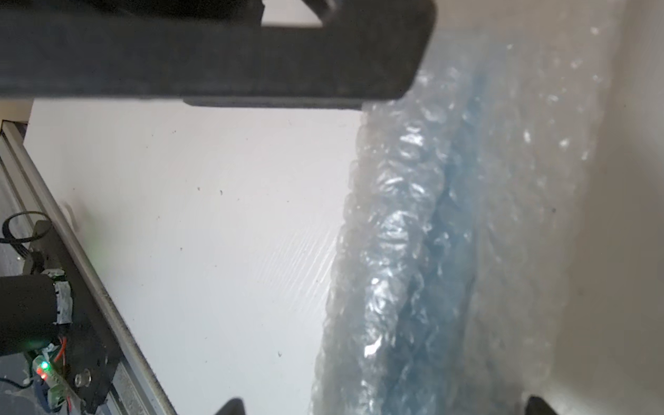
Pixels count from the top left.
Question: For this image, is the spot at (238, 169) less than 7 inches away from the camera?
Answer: no

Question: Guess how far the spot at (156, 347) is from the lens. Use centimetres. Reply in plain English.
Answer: Relative to the camera, the spot at (156, 347) sits at a depth of 27.4 centimetres.

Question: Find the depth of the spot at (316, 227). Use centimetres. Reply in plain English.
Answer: Seen from the camera, the spot at (316, 227) lies at a depth of 18.8 centimetres.

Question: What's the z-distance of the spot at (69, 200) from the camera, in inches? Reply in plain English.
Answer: The estimated depth of the spot at (69, 200) from the camera is 15.1 inches.

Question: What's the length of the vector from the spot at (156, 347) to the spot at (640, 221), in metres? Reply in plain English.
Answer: The real-world distance between the spot at (156, 347) and the spot at (640, 221) is approximately 0.297 metres.

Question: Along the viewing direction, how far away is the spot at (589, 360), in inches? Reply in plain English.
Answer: The spot at (589, 360) appears at a camera distance of 4.3 inches.

